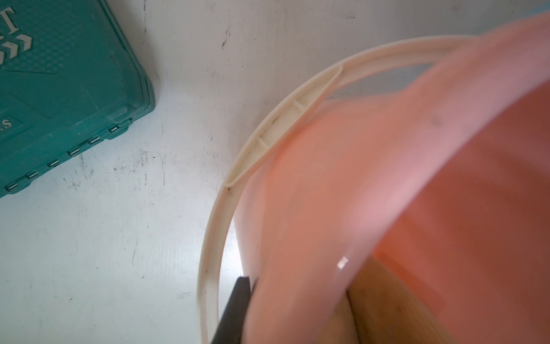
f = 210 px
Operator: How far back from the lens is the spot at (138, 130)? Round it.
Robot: Approx. 25 centimetres.
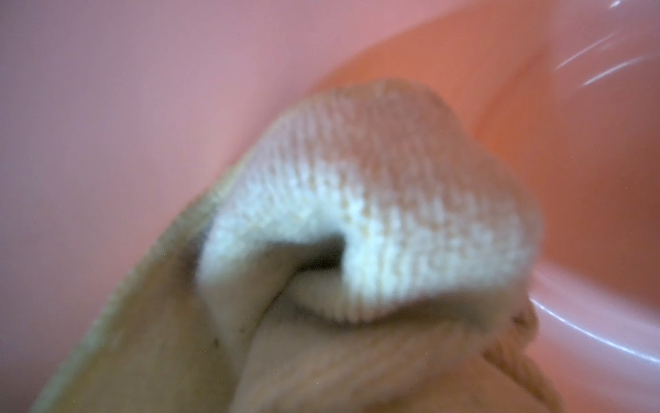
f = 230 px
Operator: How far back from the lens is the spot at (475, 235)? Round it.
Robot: Approx. 6 centimetres.
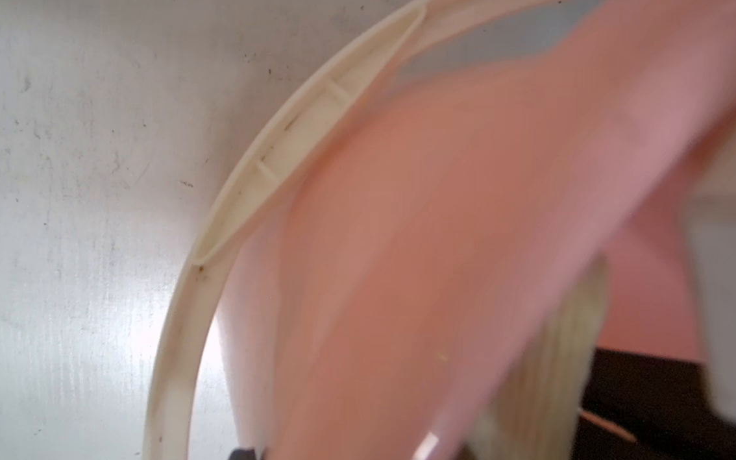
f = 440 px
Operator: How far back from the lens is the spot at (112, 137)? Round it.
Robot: Approx. 19 centimetres.
